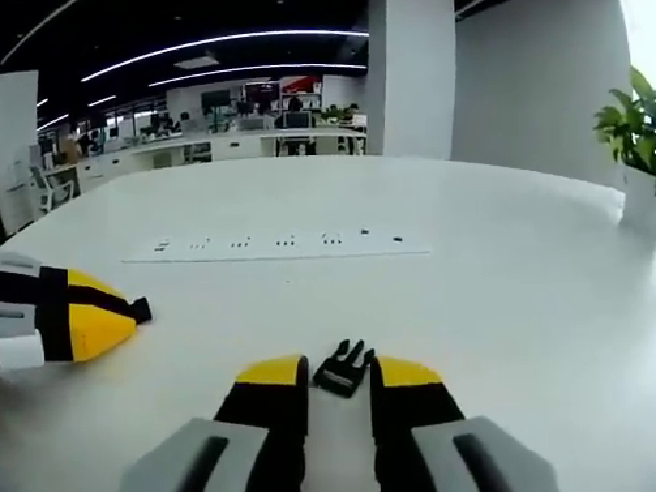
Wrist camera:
<question>depth of the point at (449, 274)
Answer in m. Digits only.</question>
<answer>0.196</answer>
<question>With the point at (329, 292) as zero, what's the depth of the point at (125, 170), in m? Digits only.</question>
<answer>1.834</answer>
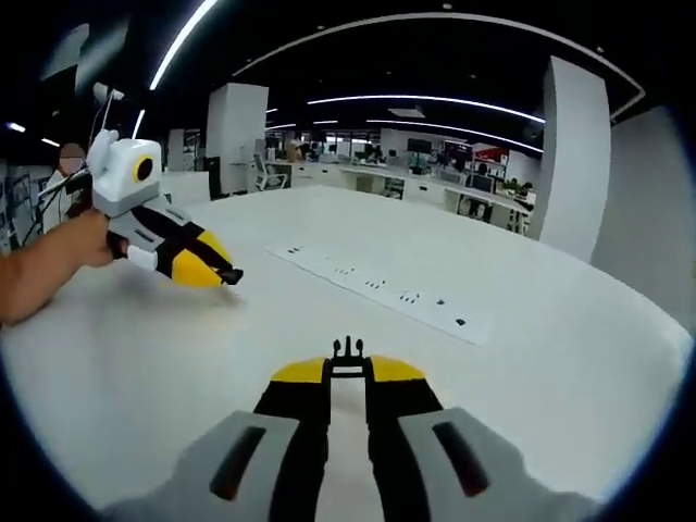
<question>depth of the long white socket strip at (381, 288)
Answer in m. Digits only.</question>
<answer>0.245</answer>
